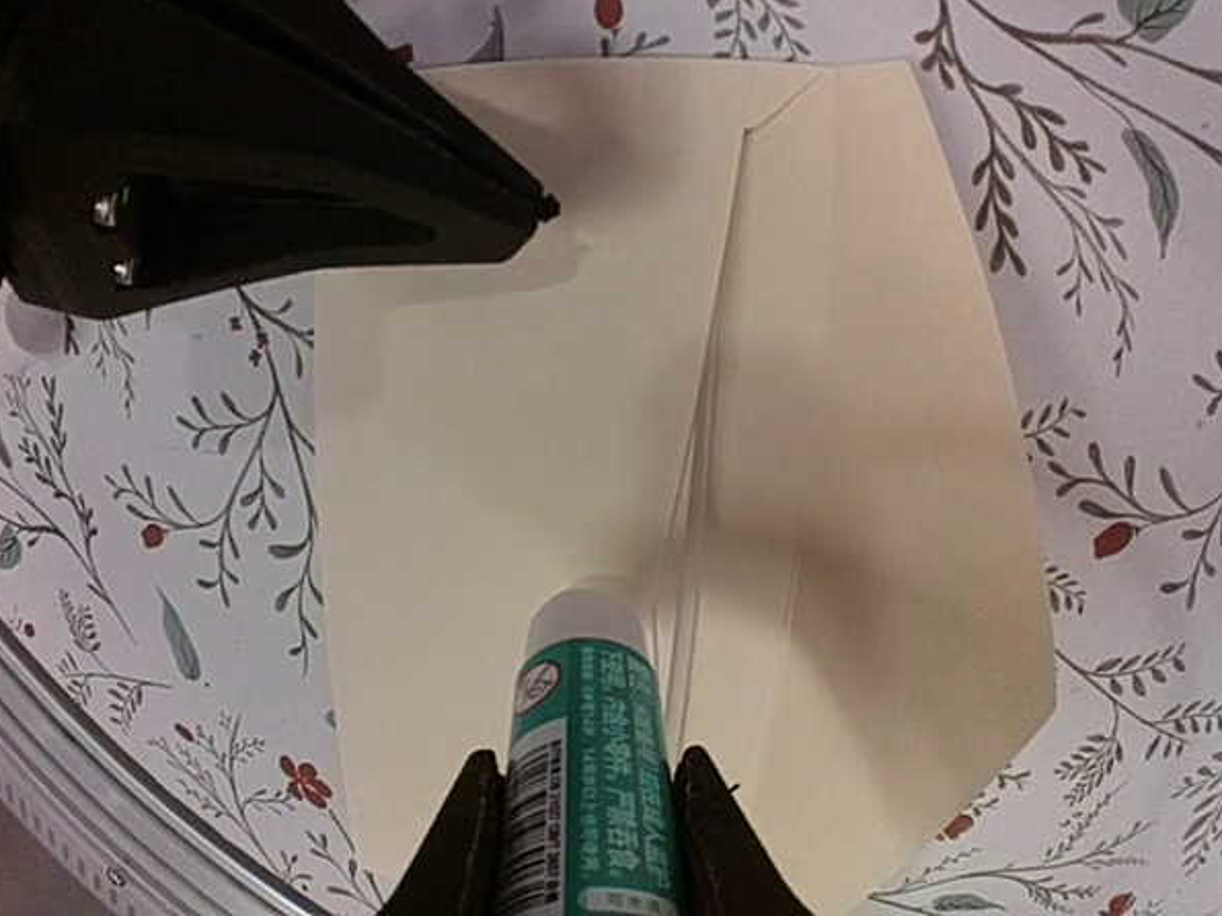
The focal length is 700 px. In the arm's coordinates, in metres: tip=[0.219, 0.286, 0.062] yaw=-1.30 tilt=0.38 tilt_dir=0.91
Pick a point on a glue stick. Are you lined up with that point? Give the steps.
Glue stick: at (588, 797)
Where the gripper would land: (645, 626)
Error right in the picture ≈ 0.004 m
Error up in the picture ≈ 0.010 m (measured parallel to the ground, though from here the point appears below the landing spot)
Picture right, in the arm's axes = (cos(yaw), sin(yaw)) = (cos(-1.30), sin(-1.30)) = (0.267, -0.964)
Picture up, in the arm's axes = (-sin(yaw), cos(yaw)) = (0.964, 0.267)
Move = error right × picture right + error up × picture up = 0.004 × (0.267, -0.964) + 0.010 × (0.964, 0.267) = (0.011, -0.001) m
New position = tip + move = (0.219, 0.286) + (0.011, -0.001) = (0.230, 0.285) m
Length of the move = √(0.011² + (-0.001)²) = 0.011 m
Lined up (within 0.02 m)? 0.011 < 0.02, so yes
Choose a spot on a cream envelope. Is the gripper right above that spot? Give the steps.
Cream envelope: at (528, 432)
Where the gripper would land: (645, 626)
Error right in the picture ≈ -0.025 m
Error up in the picture ≈ 0.042 m
Picture right, in the arm's axes = (cos(yaw), sin(yaw)) = (cos(-1.30), sin(-1.30)) = (0.267, -0.964)
Picture up, in the arm's axes = (-sin(yaw), cos(yaw)) = (0.964, 0.267)
Move = error right × picture right + error up × picture up = -0.025 × (0.267, -0.964) + 0.042 × (0.964, 0.267) = (0.034, 0.035) m
New position = tip + move = (0.219, 0.286) + (0.034, 0.035) = (0.253, 0.321) m
Length of the move = √(0.034² + 0.035²) = 0.049 m
Lined up (within 0.02 m)? 0.049 ≥ 0.02, so no
